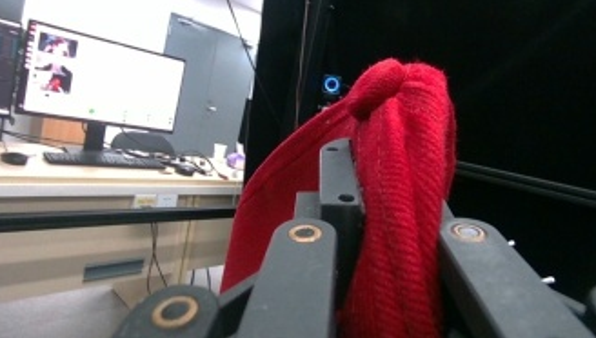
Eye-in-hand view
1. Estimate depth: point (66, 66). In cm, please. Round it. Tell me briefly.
Close to 157 cm.
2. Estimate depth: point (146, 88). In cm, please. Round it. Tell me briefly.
Close to 179 cm.
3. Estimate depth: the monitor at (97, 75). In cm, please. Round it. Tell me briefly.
Close to 165 cm.
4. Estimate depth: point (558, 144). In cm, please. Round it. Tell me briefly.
Close to 98 cm.
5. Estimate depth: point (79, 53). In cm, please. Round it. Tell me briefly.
Close to 158 cm.
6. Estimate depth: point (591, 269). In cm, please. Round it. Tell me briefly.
Close to 95 cm.
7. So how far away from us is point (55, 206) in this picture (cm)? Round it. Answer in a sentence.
It's 128 cm away.
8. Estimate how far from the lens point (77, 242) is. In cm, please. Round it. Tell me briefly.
142 cm from the camera.
